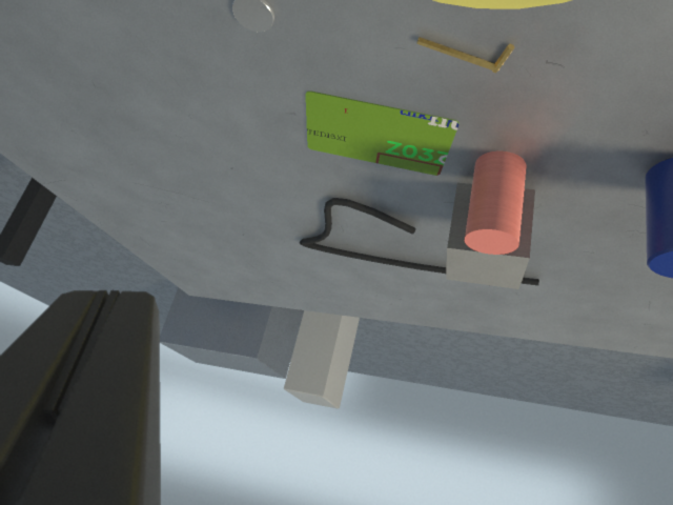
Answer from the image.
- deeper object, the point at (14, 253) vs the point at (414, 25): The point at (14, 253).
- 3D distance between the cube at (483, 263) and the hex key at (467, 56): 0.131 m.
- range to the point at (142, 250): 0.592 m.
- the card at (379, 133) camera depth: 0.304 m.
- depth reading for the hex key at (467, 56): 0.237 m.
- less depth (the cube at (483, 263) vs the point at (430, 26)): The point at (430, 26).
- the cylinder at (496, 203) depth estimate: 0.280 m.
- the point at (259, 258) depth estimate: 0.529 m.
